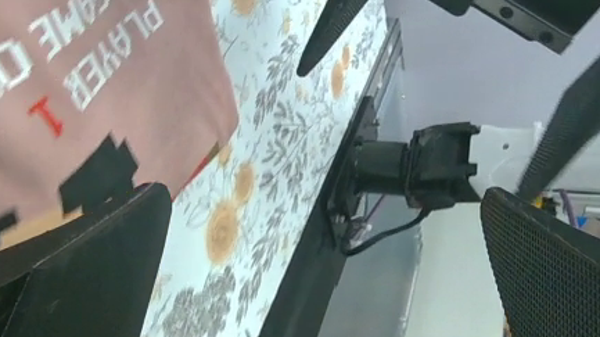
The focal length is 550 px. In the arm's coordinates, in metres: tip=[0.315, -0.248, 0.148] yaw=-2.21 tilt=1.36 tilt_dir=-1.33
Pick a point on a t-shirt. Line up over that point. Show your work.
T-shirt: at (61, 79)
Spot straight below the gripper: (41, 179)
Gap right in the picture ≈ 0.014 m
Gap up in the picture ≈ 0.034 m
Picture right, in the arm's axes = (cos(yaw), sin(yaw)) = (cos(-2.21), sin(-2.21)) = (-0.597, -0.803)
Picture up, in the arm's axes = (-sin(yaw), cos(yaw)) = (0.803, -0.597)
Move = gap right * picture right + gap up * picture up = 0.014 * (-0.597, -0.803) + 0.034 * (0.803, -0.597) = (0.019, -0.032) m
New position = tip + move = (0.315, -0.248) + (0.019, -0.032) = (0.334, -0.280) m
Distance to move = sqrt(0.019^2 + (-0.032)^2) = 0.037 m
Lined up already (within 0.02 m)? 0.037 >= 0.02, so no
